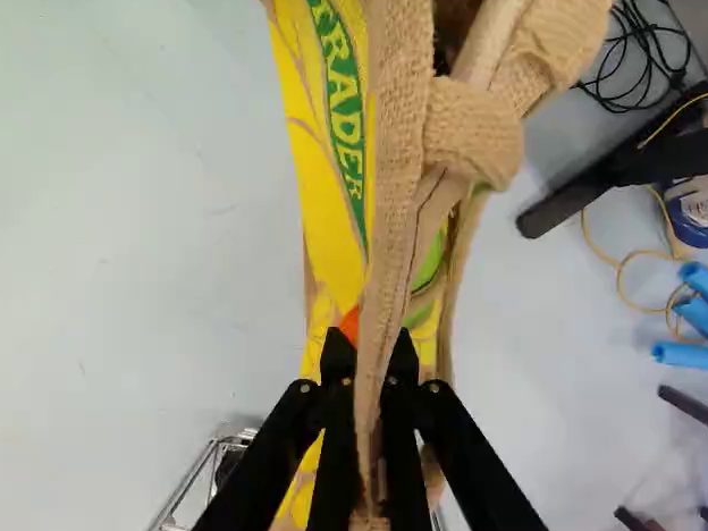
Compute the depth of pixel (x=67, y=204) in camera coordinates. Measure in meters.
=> 0.682
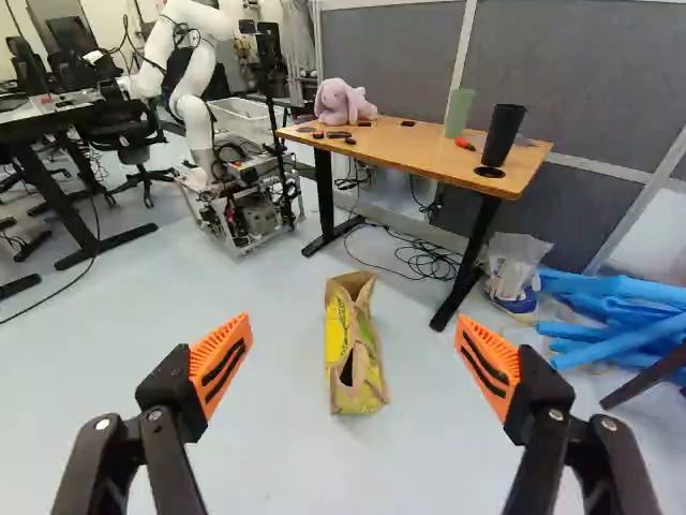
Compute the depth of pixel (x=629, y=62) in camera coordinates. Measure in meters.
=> 0.820
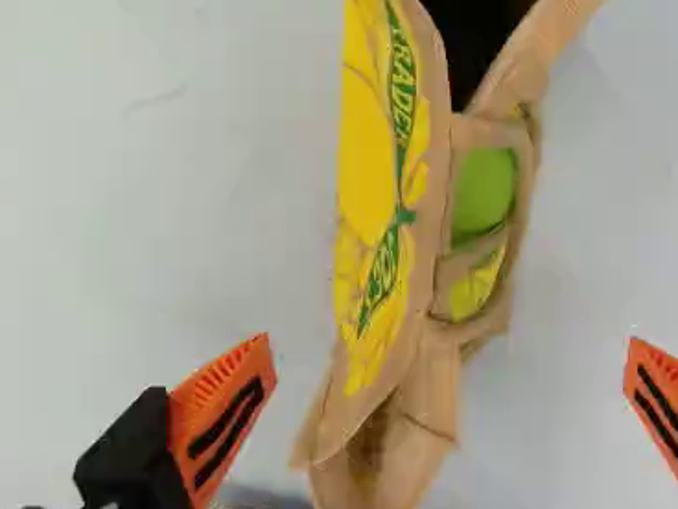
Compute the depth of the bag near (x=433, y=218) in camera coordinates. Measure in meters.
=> 0.281
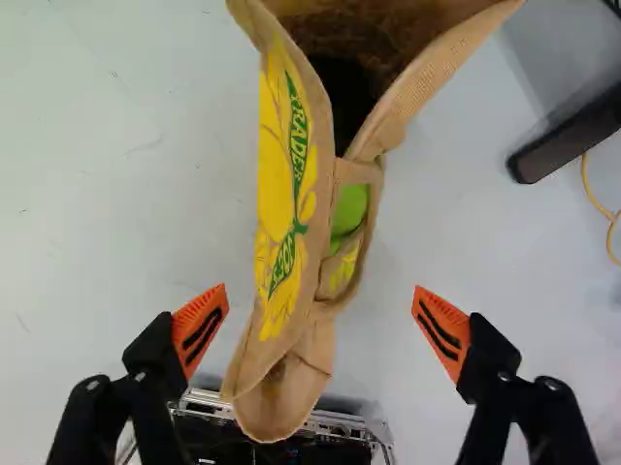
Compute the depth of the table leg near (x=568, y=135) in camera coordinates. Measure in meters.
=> 0.422
